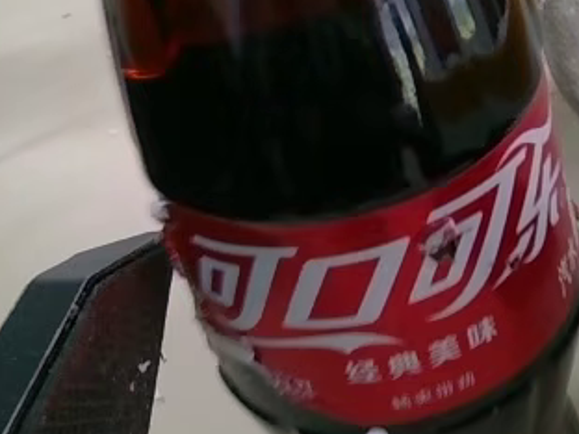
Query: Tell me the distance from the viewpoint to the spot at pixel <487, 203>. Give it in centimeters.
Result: 8.1 cm.
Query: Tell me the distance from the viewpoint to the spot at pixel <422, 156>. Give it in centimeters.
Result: 7.7 cm.
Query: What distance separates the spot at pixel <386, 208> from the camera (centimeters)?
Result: 7.7 cm.
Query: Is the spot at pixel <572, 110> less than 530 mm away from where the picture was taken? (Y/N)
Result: Y.
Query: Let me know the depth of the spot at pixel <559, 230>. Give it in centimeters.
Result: 9.2 cm.
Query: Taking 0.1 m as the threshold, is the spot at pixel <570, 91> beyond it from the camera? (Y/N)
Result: Y.
